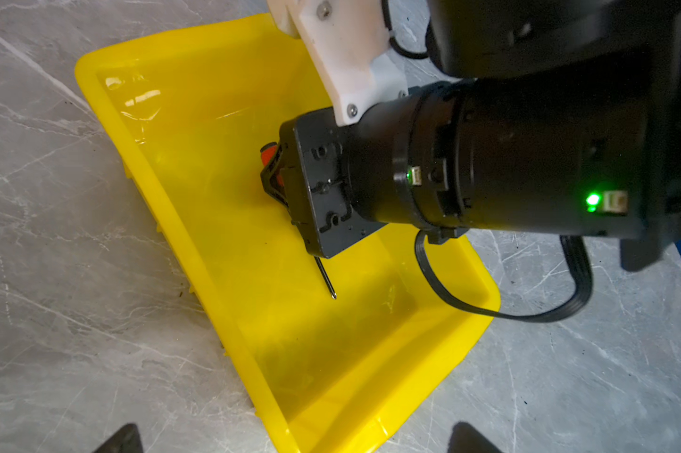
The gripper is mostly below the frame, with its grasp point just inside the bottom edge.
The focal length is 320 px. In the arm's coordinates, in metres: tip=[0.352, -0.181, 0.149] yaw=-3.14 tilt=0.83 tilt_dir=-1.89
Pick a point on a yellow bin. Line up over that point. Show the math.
Yellow bin: at (194, 94)
Where the gripper would land: (230, 403)
Offset right in the picture ~ -0.043 m
Offset up in the picture ~ 0.190 m
Picture right, in the arm's axes = (cos(yaw), sin(yaw)) = (cos(-3.14), sin(-3.14)) = (-1.000, -0.002)
Picture up, in the arm's axes = (-sin(yaw), cos(yaw)) = (0.002, -1.000)
Move = offset right * picture right + offset up * picture up = -0.043 * (-1.000, -0.002) + 0.190 * (0.002, -1.000) = (0.043, -0.190) m
New position = tip + move = (0.352, -0.181) + (0.043, -0.190) = (0.395, -0.371) m
Length of the move = sqrt(0.043**2 + (-0.190)**2) = 0.195 m
Lined up to begin with (within 0.02 m)? 0.195 >= 0.02, so no
